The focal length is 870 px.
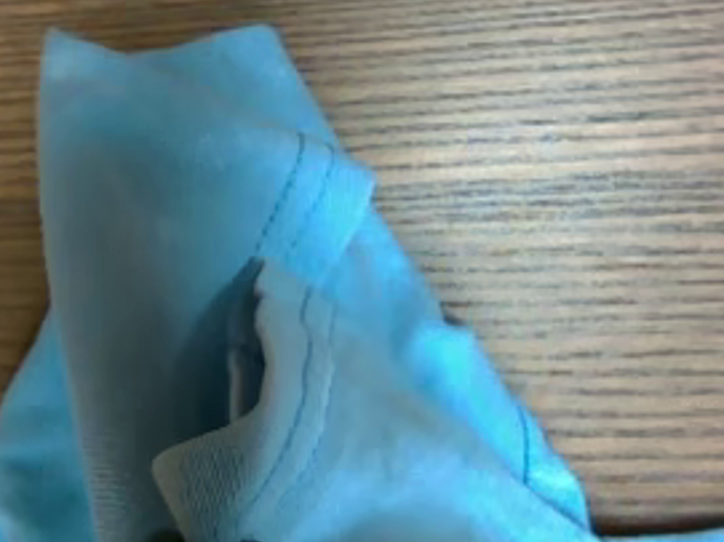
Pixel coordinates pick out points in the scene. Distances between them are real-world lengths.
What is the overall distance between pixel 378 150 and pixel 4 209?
3.28 inches

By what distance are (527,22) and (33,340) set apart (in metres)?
0.126

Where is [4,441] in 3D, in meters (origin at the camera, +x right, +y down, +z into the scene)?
(-0.079, 0.038, 0.182)

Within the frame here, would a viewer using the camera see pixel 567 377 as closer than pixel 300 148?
No

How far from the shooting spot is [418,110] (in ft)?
0.613

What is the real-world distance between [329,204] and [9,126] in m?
0.074

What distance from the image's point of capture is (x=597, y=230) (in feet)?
0.629

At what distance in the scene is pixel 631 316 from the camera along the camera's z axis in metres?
0.194

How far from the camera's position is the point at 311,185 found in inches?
6.68

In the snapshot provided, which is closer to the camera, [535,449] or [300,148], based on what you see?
[300,148]

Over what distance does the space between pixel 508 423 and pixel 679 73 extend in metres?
0.080

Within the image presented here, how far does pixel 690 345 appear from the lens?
0.196 m

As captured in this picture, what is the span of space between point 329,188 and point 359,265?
0.74 inches

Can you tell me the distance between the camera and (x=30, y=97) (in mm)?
182

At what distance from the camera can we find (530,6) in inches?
7.31

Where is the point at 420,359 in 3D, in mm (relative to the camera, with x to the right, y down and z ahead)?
(11, 18, 185)

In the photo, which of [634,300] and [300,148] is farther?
[634,300]

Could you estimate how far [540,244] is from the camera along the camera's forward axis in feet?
0.628

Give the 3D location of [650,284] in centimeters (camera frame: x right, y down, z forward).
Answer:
(5.9, 0.3, 19.4)

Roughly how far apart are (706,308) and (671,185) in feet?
0.088

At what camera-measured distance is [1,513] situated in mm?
179
